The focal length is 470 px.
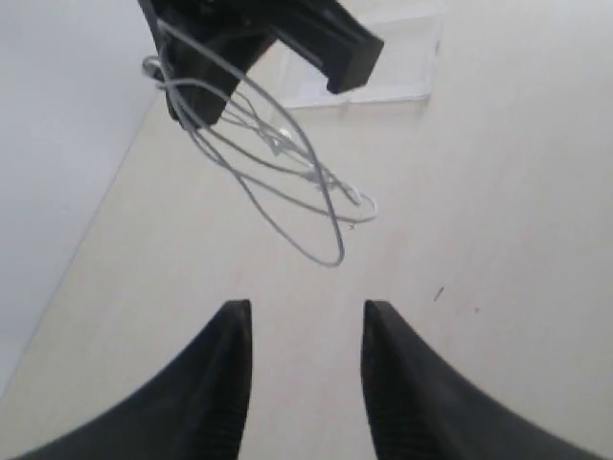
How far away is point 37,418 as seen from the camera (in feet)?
1.855

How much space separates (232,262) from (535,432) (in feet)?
1.547

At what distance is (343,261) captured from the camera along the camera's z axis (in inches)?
18.16

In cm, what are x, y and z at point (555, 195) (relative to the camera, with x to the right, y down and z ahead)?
(20.7, -1.0, 39.5)

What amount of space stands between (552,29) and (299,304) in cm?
35.9

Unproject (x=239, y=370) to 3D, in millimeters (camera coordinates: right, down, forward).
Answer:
(-14, 35, 103)

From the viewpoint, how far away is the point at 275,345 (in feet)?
1.506

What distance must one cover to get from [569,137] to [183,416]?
42.8 cm

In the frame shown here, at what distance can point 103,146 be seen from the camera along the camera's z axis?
660 millimetres

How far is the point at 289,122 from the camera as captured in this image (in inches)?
21.69

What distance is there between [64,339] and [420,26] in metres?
0.570

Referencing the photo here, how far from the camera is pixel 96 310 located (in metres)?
0.592

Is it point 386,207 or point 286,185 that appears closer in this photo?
point 386,207

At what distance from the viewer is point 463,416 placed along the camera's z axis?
6.9 cm

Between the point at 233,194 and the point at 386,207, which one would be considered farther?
the point at 233,194

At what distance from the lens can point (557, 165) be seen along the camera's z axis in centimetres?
40.3

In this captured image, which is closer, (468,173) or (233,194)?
(468,173)

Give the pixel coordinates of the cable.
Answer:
(287,183)
